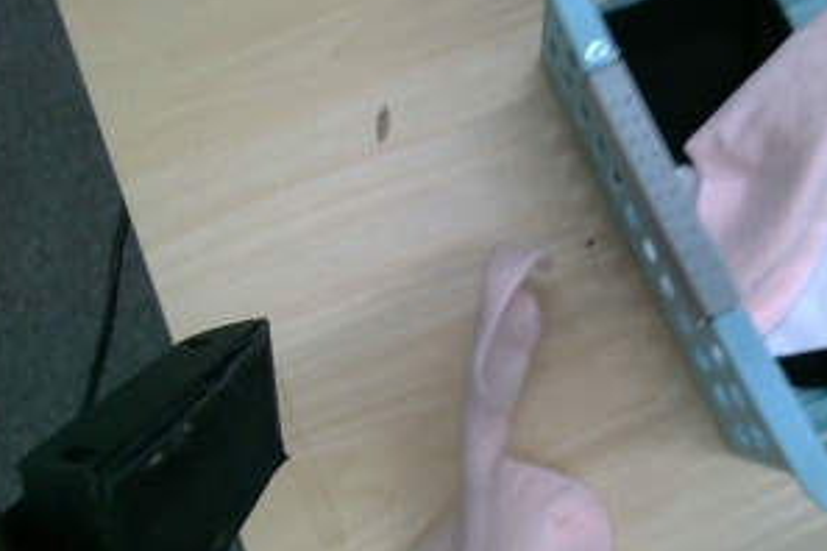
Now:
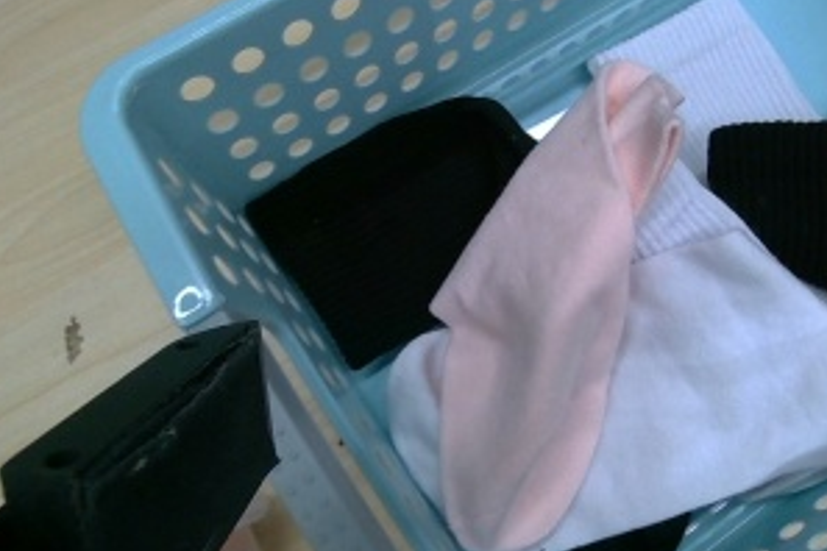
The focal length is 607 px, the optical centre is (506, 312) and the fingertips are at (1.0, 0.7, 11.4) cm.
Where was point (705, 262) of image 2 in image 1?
out of view
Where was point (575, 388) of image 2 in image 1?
[811, 219]
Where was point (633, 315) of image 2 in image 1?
out of view
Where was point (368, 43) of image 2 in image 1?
out of view
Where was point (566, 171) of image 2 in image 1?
out of view
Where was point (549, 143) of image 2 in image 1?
[826, 16]
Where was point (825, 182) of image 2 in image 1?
out of view
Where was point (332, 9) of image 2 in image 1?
out of view
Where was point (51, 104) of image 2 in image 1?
out of view
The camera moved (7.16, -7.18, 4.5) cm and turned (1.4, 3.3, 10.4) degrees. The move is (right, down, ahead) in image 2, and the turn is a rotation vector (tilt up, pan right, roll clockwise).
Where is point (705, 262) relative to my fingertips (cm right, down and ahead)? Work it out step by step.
Same point in image 1: out of view, so can't triangulate
Depth: about 18.4 cm
Right of the camera = (x - centre x) * depth / focal length = (705 - 506) * 18.4 / 607 = 6.0 cm
Down from the camera = (y - centre y) * depth / focal length = (262 - 312) * 18.4 / 607 = -1.5 cm
Offset = (right, down, depth) - fingertips = (6.0, -1.5, 18.4) - (1.0, 0.7, 11.4) = (5.0, -2.2, 7.0) cm
Between the fingers? no
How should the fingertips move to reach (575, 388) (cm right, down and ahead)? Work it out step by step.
Same point in image 1: (811, 219)
Lens distortion: small
Without the rotation = (811, 219) rotated by (-1.4, -3.3, -10.4) degrees = (748, 187)
Shift in y = 187 - 388 = -201 px
Pixels from centre = 187 - 312 = -125 px
Depth = (focal length * move down - pixels from centre * move ahead) / shift = (607 * (-7.18) - (-125) * 4.5) / (-201) = (-4358.26 - (-562.5)) / (-201) = -3795.76 / (-201) = 18.9 cm
Right of the camera = (x - centre x) * depth / focal length = (575 - 506) * 18.9 / 607 = 2.1 cm
Down from the camera = (y - centre y) * depth / focal length = (388 - 312) * 18.9 / 607 = 2.4 cm
Offset = (right, down, depth) - fingertips = (2.1, 2.4, 18.9) - (1.0, 0.7, 11.4) = (1.1, 1.7, 7.5) cm
Between the fingers? no
